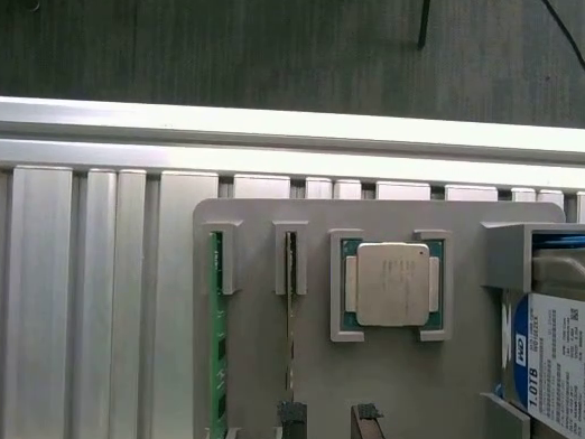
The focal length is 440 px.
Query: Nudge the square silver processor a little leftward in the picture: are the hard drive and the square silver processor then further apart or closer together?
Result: further apart
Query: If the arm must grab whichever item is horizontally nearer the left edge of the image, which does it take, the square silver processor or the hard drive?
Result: the square silver processor
